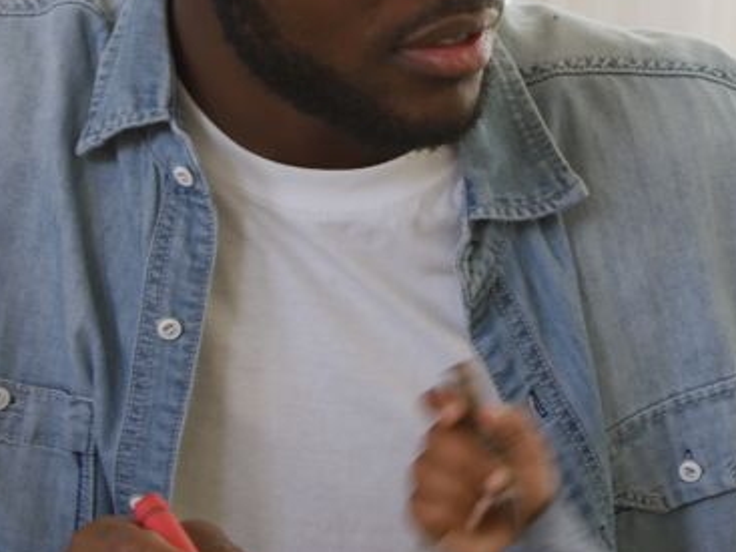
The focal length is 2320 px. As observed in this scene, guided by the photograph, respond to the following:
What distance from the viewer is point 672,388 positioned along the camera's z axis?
58.2 inches

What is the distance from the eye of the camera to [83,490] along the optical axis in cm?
138

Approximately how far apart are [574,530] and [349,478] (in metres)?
0.29

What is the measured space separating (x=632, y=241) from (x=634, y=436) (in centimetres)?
13

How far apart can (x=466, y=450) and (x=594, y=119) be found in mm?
475

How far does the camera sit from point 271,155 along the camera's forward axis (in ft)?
5.00

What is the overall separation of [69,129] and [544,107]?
0.33 meters

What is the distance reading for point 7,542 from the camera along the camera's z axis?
54.2 inches

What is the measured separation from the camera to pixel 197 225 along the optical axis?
1421mm

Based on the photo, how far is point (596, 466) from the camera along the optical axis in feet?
4.76

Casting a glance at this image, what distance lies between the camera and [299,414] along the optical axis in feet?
4.74

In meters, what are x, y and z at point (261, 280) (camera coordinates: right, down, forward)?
(-0.07, 0.00, 1.48)

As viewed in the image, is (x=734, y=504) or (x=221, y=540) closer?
(x=221, y=540)

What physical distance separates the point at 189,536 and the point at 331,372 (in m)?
0.35

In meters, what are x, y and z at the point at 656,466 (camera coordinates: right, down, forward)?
(0.18, 0.12, 1.48)

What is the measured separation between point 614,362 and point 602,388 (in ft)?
0.06

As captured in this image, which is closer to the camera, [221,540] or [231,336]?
[221,540]

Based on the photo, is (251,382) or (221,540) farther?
(251,382)

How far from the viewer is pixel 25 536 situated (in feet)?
4.53

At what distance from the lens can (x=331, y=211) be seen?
1508 mm

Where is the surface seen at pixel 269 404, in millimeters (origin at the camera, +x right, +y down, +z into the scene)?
(-60, 79, 1443)
